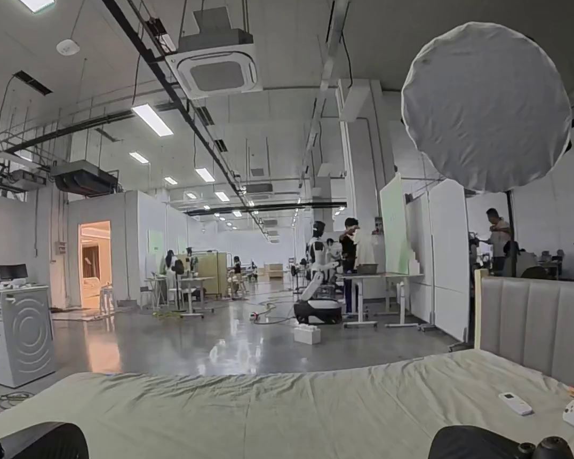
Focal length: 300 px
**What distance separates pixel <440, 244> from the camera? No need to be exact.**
3.2 m

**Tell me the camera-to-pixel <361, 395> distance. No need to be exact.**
0.9 m

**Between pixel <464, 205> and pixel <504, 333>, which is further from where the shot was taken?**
pixel <464, 205>

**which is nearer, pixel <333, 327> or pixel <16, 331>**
pixel <16, 331>

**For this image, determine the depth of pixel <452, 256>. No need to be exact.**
2.9 m

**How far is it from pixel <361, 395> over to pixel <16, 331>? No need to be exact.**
2.6 m

